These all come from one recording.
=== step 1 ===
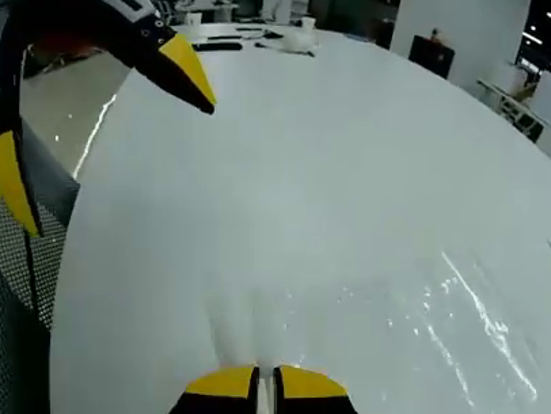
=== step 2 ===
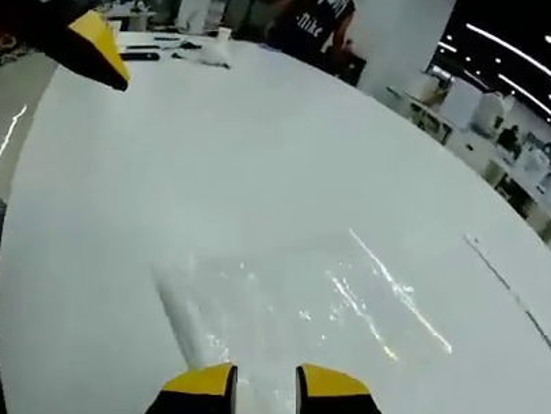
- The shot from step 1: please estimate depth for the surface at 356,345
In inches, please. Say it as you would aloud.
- Six inches.
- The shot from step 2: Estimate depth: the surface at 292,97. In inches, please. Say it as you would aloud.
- Twenty-seven inches.
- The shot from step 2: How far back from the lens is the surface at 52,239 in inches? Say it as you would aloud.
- Seven inches.
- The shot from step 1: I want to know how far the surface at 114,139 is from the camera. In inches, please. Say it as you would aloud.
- Twelve inches.
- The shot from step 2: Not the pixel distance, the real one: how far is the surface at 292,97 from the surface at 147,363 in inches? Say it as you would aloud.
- Twenty-seven inches.
